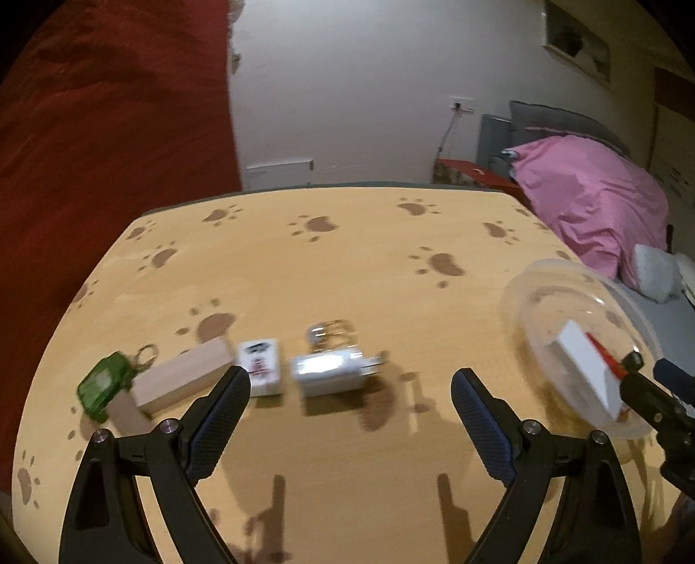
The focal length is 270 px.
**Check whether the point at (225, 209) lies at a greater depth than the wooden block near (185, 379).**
Yes.

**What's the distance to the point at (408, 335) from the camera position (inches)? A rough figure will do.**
Around 9 inches.

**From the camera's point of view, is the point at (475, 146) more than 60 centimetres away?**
Yes.

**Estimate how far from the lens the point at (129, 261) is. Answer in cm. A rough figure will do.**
Around 30 centimetres.

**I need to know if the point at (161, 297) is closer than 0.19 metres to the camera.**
No.

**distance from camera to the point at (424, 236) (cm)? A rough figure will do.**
Around 34 centimetres.

